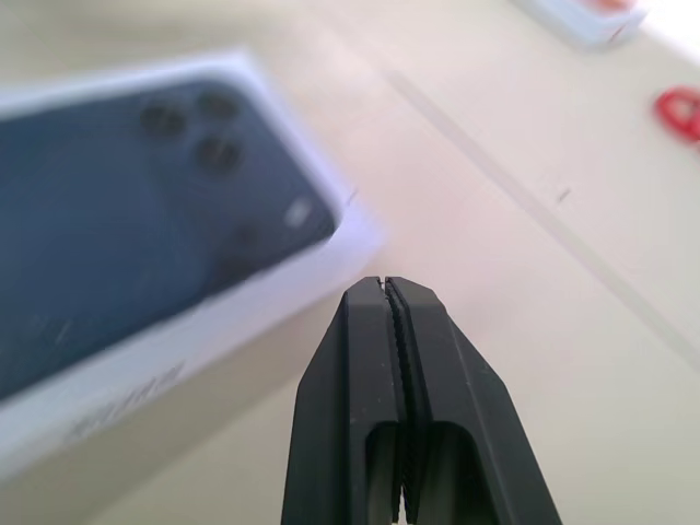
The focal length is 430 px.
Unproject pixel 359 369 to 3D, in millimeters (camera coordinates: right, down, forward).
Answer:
(2, 16, 64)

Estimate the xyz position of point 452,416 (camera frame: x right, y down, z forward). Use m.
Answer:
(0.015, 0.021, 0.058)

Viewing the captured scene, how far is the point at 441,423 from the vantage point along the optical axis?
0.189 ft

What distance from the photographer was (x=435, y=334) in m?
0.07

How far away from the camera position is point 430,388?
0.201 feet

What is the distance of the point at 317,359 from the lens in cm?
7.1

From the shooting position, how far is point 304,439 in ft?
0.20

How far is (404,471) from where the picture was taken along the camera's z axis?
63 mm

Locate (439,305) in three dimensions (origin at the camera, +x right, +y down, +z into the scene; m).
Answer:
(0.017, 0.008, 0.078)

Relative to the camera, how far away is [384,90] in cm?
27.4

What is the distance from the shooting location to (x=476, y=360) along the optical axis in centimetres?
6.9

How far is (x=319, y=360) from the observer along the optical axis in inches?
2.78
